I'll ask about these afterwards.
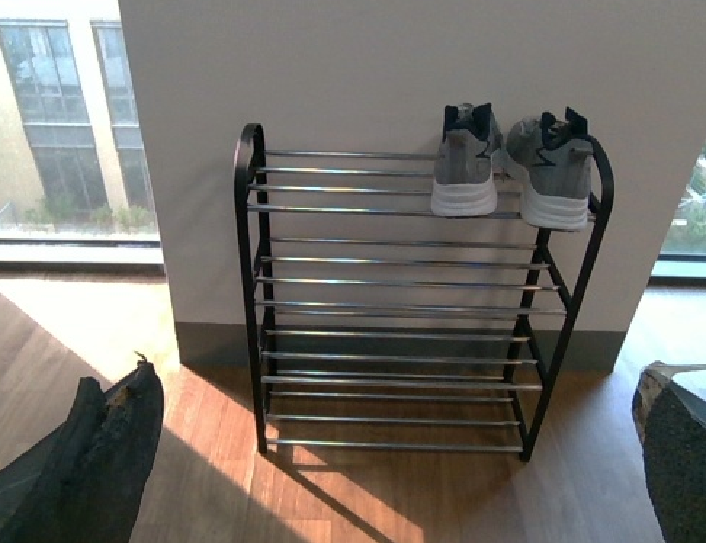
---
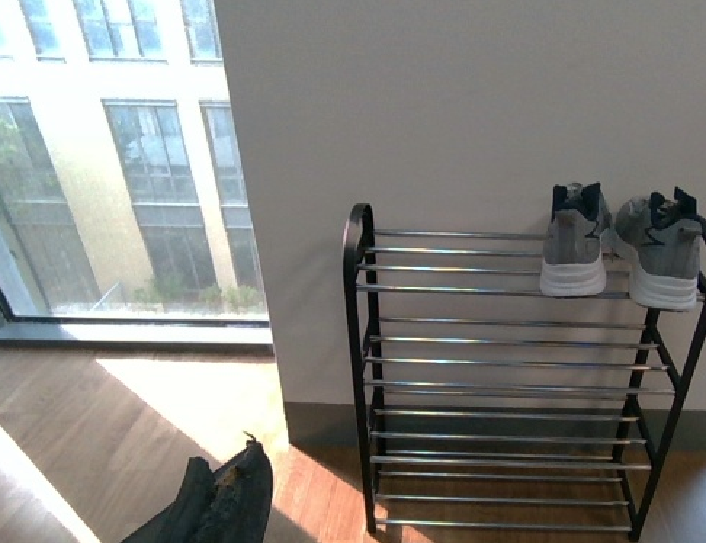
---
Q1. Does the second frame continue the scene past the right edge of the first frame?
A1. No.

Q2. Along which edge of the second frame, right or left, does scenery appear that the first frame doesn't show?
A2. Left.

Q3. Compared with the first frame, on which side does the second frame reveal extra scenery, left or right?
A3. Left.

